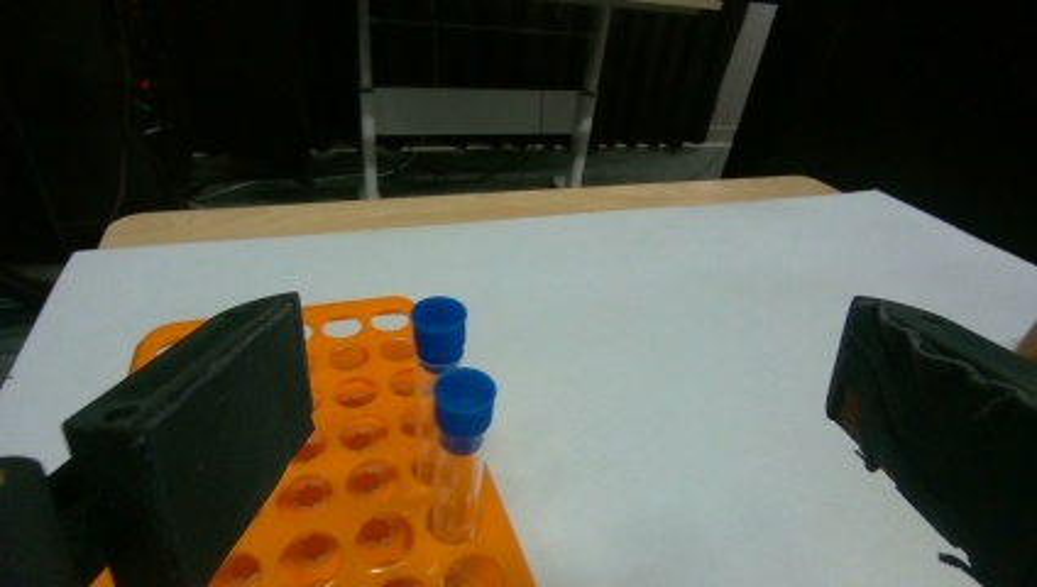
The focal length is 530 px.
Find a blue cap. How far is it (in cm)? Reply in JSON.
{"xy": [436, 311], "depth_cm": 15.6}
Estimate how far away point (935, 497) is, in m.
0.068
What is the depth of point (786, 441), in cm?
28.8
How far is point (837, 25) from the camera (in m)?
1.240
